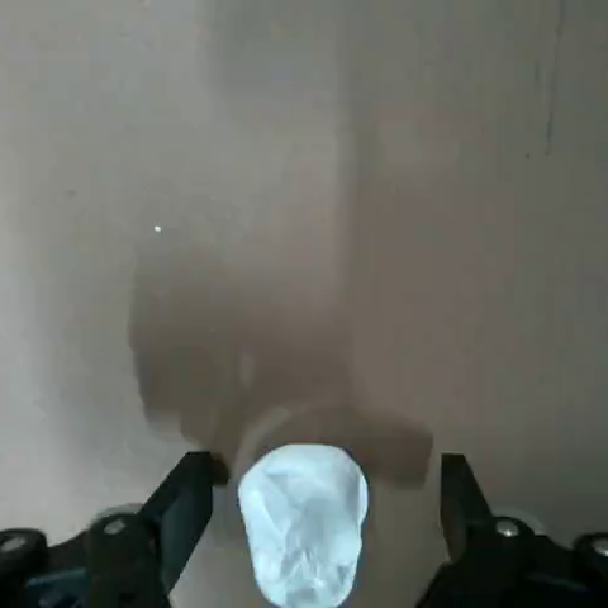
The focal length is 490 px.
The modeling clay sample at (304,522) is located 1.8 cm from the end effector's fingertips.
